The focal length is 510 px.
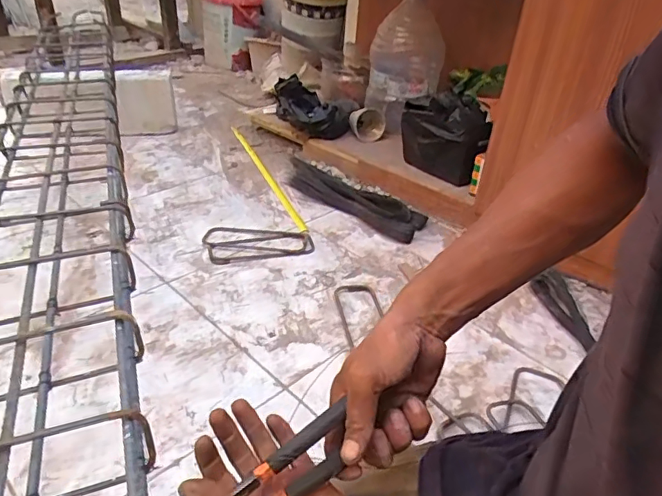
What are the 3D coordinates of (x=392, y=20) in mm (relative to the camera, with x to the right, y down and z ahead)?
(205, -759, 1701)

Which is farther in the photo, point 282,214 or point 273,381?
point 282,214

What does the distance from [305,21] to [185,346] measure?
5.206ft

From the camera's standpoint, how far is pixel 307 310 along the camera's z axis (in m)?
1.072

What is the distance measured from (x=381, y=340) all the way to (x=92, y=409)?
0.625 metres

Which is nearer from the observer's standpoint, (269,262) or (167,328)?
(167,328)

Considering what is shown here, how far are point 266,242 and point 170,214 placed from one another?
0.961ft

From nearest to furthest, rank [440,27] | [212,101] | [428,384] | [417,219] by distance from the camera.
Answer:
1. [428,384]
2. [417,219]
3. [440,27]
4. [212,101]

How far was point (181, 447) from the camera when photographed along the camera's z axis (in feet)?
2.570

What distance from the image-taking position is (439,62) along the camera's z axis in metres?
1.761

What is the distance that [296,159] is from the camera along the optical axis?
1678 millimetres

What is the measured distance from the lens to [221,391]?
0.874 meters

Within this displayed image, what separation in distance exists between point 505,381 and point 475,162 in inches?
24.85

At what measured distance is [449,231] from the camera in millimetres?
1352

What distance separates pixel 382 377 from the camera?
0.400m

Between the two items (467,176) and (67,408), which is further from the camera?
(467,176)

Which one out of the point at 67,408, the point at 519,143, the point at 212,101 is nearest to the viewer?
the point at 67,408

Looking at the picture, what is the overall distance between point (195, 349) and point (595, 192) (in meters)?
0.751

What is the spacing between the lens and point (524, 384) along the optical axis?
36.23 inches

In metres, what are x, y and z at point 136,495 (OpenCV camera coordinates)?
(-0.168, 0.214, 0.441)

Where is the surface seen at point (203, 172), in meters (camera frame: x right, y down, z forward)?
(-0.397, -0.236, 1.583)

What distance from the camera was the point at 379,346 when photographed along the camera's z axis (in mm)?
411

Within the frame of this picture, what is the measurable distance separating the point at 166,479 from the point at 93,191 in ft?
2.730
